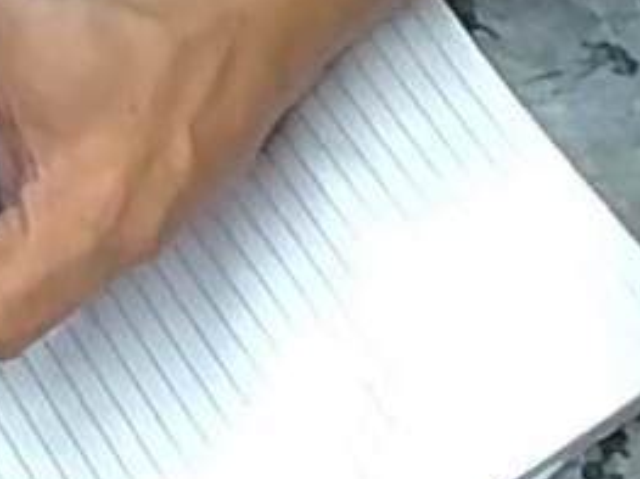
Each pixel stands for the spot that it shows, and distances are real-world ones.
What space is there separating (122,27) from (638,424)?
148 mm

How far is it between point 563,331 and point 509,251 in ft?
0.07

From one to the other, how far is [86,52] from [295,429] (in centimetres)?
9.7

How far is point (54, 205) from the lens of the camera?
0.29 m

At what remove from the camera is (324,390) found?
33.9 centimetres

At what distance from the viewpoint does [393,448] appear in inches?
13.11

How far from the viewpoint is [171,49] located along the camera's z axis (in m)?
0.30

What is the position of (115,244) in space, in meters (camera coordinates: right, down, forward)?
(-0.040, 0.001, 0.295)

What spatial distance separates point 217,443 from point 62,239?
0.221ft

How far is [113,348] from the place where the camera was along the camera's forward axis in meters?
0.34

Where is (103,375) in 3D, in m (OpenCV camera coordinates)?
(-0.049, 0.031, 0.339)

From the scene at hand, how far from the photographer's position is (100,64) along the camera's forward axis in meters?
0.29

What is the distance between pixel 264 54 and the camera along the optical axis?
12.26 inches

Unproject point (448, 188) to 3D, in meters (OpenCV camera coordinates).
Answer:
(0.030, -0.012, 0.357)

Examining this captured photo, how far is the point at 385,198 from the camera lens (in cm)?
35.6

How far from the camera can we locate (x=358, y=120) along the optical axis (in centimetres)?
36.3
